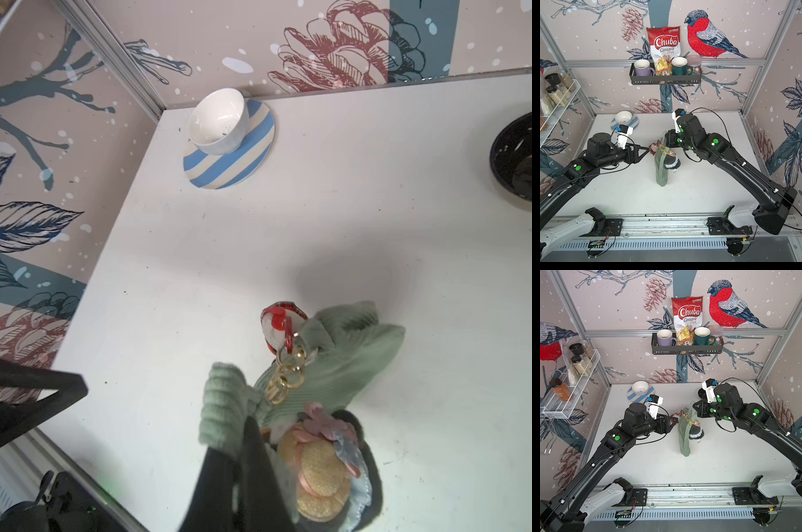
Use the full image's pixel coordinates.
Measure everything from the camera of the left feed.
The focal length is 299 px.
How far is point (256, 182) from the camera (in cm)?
53.8
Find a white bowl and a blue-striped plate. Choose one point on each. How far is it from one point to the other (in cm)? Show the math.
White bowl: at (218, 120), depth ≈ 57.8 cm
Blue-striped plate: at (245, 160), depth ≈ 56.0 cm
Difference across the image ≈ 9.3 cm
Depth difference = 57.8 - 56.0 = 1.8 cm
Total distance = √(difference across the image² + depth difference²) = √(9.3² + 1.8²) = 9.5 cm
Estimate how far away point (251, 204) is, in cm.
52.6
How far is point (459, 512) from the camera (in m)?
0.29
